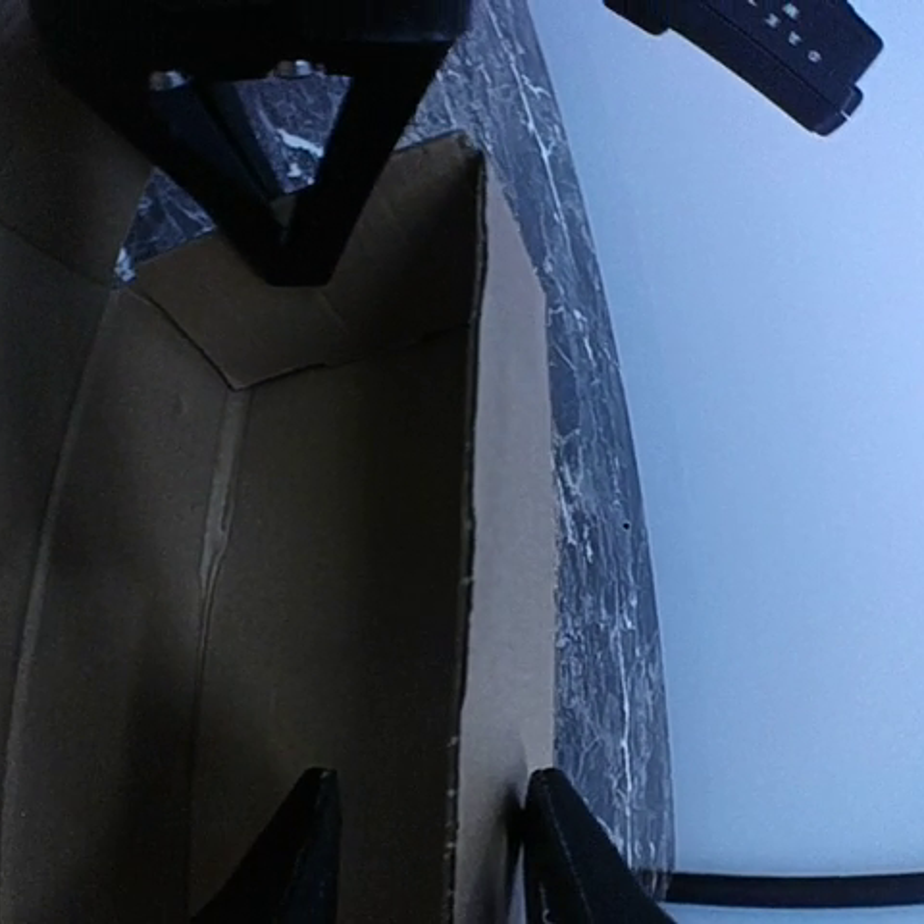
[request] How much more must the gripper move forward for its fingers to be level with the cardboard at pixel (191,538)? Reply in plain English.
[reply] 7.7 centimeters along the approach axis.
[request] how much do we shift the wrist sideways to center the fingers on the cardboard at pixel (191,538)
Reply in plain English.
[reply] Roughly 6.3 centimeters to the left for the cardboard at pixel (191,538).
